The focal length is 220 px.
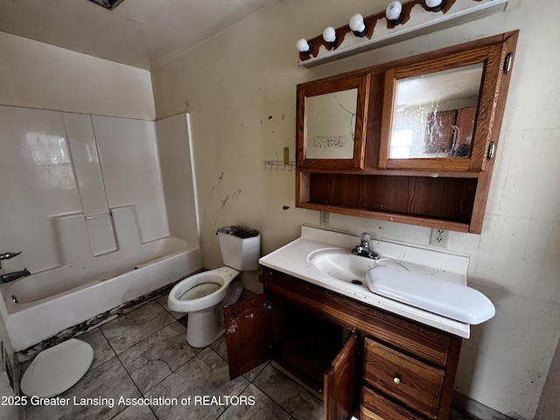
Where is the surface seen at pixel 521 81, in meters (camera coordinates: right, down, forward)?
(0.90, -0.48, 0.83)

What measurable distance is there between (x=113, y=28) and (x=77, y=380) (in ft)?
7.80

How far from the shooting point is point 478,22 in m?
0.87

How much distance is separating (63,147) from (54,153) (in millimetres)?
84

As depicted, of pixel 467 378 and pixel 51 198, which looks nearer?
pixel 467 378

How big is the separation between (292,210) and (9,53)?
241 cm

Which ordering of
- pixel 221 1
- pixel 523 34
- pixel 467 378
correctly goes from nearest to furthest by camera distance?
pixel 523 34 < pixel 467 378 < pixel 221 1

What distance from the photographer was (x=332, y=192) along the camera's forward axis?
133 cm

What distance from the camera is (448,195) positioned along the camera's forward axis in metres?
1.00

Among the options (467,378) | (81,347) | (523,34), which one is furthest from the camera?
(81,347)

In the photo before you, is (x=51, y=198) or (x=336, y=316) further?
(x=51, y=198)

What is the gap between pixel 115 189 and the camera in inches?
90.0

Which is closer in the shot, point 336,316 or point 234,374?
point 336,316

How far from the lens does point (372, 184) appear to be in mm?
1195

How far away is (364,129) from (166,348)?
6.33 ft

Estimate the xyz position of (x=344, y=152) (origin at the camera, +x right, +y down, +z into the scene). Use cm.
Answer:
(32, -29, 111)

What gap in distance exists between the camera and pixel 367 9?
1.07 metres

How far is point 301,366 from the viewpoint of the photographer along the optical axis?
1377mm

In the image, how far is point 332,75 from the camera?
3.96 feet

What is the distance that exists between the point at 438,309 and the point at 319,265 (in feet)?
1.89

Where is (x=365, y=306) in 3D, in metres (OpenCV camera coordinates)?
(0.35, 0.39, 0.91)

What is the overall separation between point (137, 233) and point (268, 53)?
222 cm

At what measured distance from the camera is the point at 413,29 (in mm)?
900
